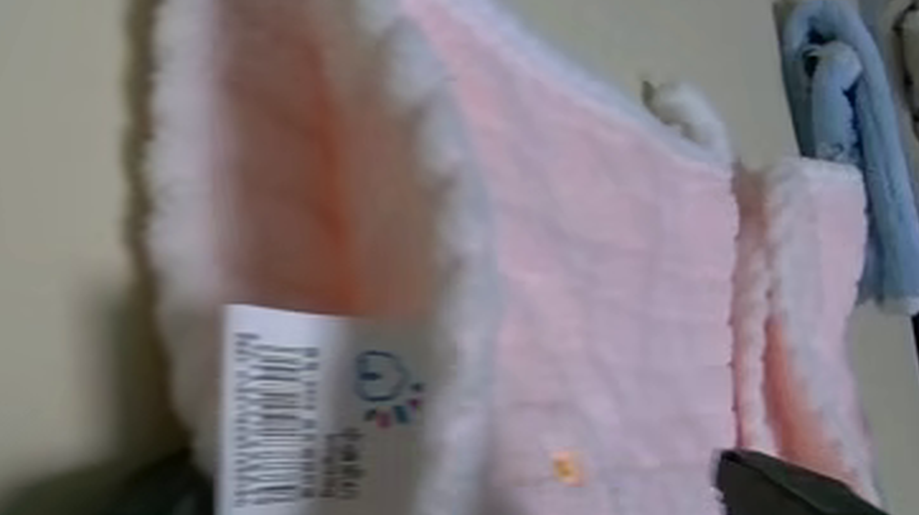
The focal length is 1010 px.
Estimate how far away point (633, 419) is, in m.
0.228
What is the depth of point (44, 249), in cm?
11.8
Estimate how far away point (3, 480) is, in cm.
10.9
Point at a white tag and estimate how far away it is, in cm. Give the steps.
Pixel: (318, 422)
Opposite edges: (220, 421), (423, 437)
Size in pixels = sqrt((423 - 220)^2 + (437 - 421)^2) = 204 px
Actual size ≈ 2.5 cm
Distance = focal length * actual size / size in pixels = 1010 * 2.5 / 204 = 12.4 cm
